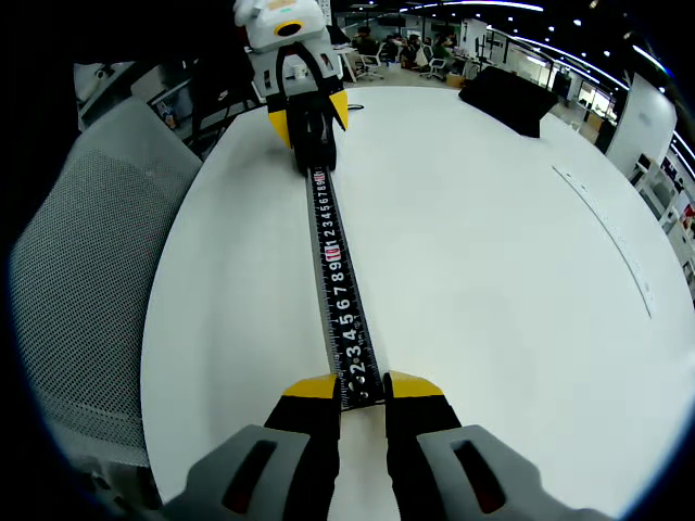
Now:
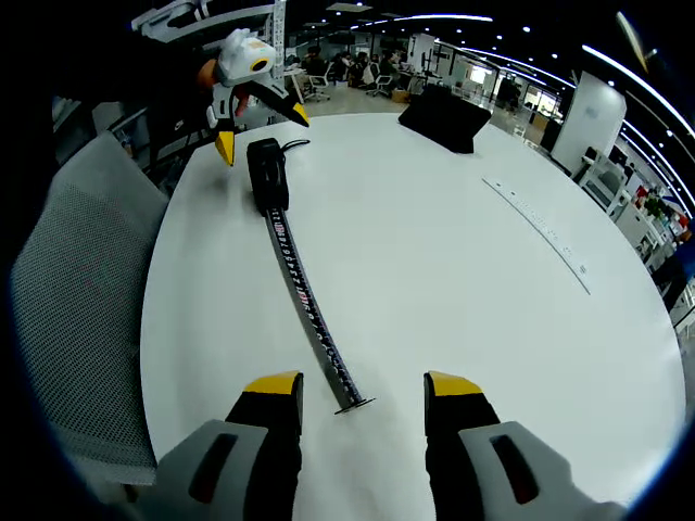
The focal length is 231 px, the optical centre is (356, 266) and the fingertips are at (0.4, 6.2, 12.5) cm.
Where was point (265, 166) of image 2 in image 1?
[307, 116]
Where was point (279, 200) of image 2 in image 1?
[325, 159]
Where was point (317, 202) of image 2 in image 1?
[367, 173]
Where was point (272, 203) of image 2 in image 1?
[315, 162]
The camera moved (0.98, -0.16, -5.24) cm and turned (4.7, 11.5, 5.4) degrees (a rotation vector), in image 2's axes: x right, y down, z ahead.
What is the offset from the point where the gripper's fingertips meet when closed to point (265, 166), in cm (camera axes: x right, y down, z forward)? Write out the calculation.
In image 1: (307, 116)
Lens distortion: too large to triangulate
Depth by eye ≈ 23.7 cm
Right of the camera ≈ -10.6 cm
Down from the camera ≈ -11.7 cm
From the fingertips = (right, down, depth) − fingertips = (-10.6, -11.7, 23.7) − (0.4, 6.2, 12.5) = (-11.0, -17.9, 11.2) cm
Would the fingertips close on that exact spot? no
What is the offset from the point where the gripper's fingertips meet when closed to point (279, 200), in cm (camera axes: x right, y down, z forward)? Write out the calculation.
In image 1: (325, 159)
Lens distortion: too large to triangulate
Depth by eye ≈ 26.5 cm
Right of the camera ≈ -9.4 cm
Down from the camera ≈ -8.2 cm
From the fingertips = (right, down, depth) − fingertips = (-9.4, -8.2, 26.5) − (0.4, 6.2, 12.5) = (-9.8, -14.4, 14.0) cm
Would the fingertips close on that exact spot? no
